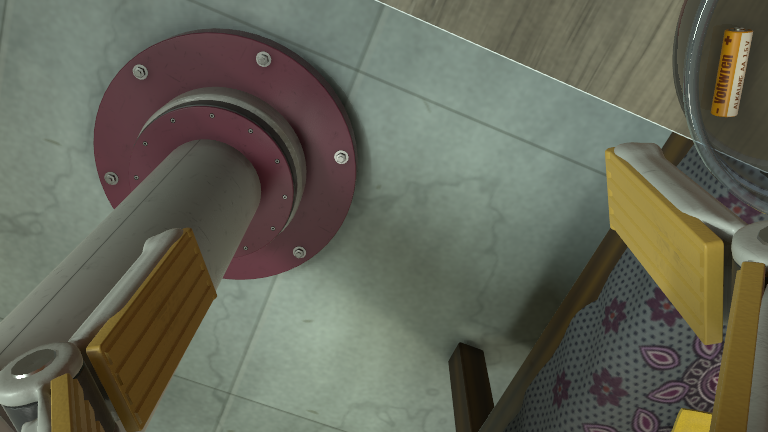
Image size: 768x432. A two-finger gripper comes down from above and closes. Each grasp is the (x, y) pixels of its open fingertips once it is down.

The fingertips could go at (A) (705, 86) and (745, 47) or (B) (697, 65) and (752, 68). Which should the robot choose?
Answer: B

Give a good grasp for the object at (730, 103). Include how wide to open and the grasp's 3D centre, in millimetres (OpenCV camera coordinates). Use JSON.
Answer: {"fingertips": [[694, 71], [754, 68]], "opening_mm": 35, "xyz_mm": [203, -87, 367]}

